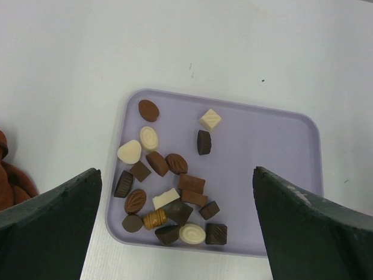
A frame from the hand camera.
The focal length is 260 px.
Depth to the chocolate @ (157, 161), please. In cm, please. 35 centimetres or so.
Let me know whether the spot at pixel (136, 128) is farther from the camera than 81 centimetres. No
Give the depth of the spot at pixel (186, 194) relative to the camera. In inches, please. Close to 14 inches.
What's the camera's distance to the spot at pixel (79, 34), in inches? Looks like 16 inches.
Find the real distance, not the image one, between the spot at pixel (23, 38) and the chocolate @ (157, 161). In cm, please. Straight line: 29 centimetres.
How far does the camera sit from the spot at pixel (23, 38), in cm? 40 centimetres.
